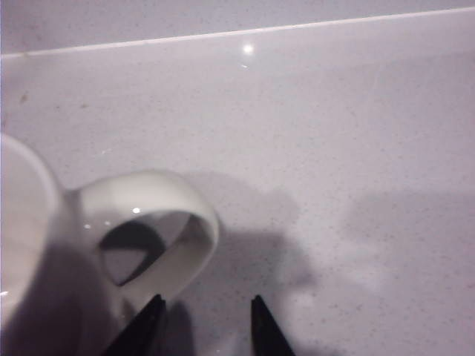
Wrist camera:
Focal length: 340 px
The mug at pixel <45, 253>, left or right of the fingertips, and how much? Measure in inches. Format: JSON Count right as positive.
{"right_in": -1.3}
